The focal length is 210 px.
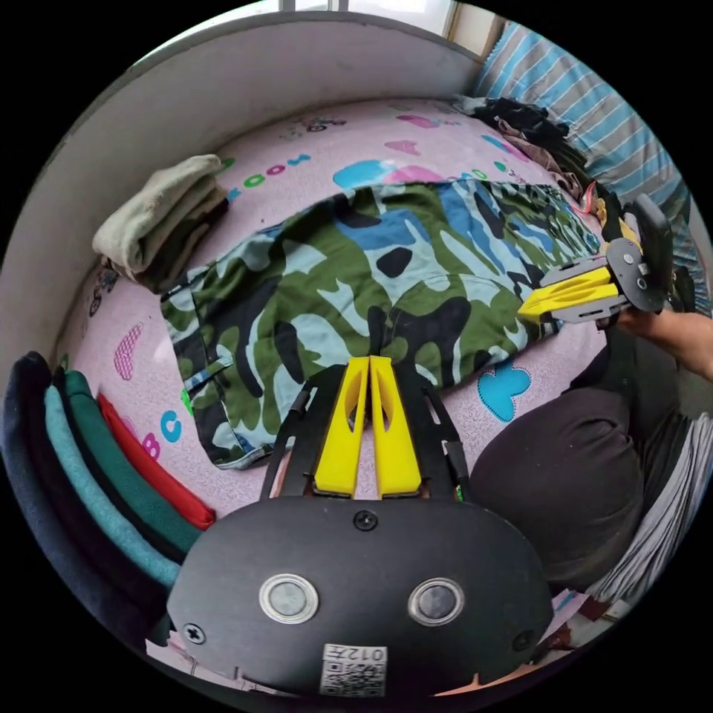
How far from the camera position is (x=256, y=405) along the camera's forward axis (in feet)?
0.66

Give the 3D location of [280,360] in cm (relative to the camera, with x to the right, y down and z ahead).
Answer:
(-8.4, -0.2, 21.5)

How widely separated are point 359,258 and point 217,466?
0.31m

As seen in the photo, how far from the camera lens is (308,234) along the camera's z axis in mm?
260

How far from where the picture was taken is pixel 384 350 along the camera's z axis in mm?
225

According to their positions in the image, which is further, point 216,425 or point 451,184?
point 451,184

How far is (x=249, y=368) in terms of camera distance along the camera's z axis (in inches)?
8.17

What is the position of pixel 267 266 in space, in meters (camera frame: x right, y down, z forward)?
(-0.124, -0.130, 0.249)

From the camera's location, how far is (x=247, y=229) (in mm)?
277

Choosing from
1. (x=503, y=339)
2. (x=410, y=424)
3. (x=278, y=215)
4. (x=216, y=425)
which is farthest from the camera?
(x=278, y=215)

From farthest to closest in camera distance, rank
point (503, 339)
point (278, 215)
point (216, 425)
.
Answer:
1. point (278, 215)
2. point (503, 339)
3. point (216, 425)

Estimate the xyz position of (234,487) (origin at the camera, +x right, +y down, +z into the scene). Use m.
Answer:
(-0.161, 0.162, 0.212)

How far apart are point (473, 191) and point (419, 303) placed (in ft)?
1.01

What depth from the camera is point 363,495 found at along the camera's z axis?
8.63 inches

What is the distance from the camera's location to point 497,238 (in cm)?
28.6

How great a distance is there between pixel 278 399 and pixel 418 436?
16.5 cm

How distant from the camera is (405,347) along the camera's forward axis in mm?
227

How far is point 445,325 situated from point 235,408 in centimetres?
25.6

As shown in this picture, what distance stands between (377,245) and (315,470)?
0.28 metres

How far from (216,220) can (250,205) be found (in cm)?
7.0

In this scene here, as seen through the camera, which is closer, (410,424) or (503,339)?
(410,424)

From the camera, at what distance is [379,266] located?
0.825 ft

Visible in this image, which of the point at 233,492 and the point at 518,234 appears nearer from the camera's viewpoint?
the point at 233,492
